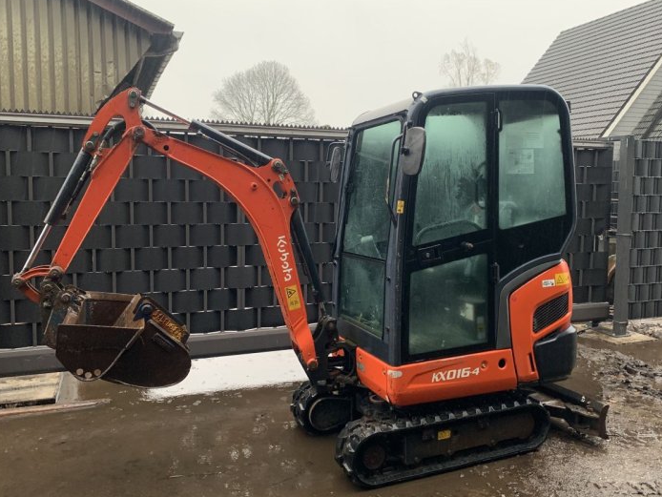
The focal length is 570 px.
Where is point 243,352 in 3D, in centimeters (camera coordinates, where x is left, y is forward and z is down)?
(88, 581, 105)

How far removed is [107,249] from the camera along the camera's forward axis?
5.34 metres

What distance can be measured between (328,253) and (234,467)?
2.62 m

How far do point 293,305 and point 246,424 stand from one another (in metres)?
1.28

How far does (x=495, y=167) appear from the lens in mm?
3740

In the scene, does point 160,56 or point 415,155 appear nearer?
point 415,155

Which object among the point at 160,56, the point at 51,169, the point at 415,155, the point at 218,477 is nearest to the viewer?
the point at 415,155

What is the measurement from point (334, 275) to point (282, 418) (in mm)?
1362

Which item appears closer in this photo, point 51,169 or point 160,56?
point 51,169

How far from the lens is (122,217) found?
5357mm

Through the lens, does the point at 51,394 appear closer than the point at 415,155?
No

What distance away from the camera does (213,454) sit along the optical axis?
4228 mm

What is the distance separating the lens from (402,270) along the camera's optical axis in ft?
11.6

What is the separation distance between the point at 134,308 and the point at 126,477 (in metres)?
1.17

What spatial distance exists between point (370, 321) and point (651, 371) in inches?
144

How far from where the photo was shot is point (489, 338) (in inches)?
151

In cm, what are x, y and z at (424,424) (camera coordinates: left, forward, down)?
(-60, 368, 113)

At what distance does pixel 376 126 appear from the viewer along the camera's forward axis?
13.4 feet

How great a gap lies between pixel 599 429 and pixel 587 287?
11.6 feet

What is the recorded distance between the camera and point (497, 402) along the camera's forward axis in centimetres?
399

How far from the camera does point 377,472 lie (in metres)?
3.72

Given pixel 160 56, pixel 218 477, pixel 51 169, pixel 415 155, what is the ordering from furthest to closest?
pixel 160 56
pixel 51 169
pixel 218 477
pixel 415 155

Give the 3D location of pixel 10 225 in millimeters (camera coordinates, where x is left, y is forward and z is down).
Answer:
(2801, 5045, -202)
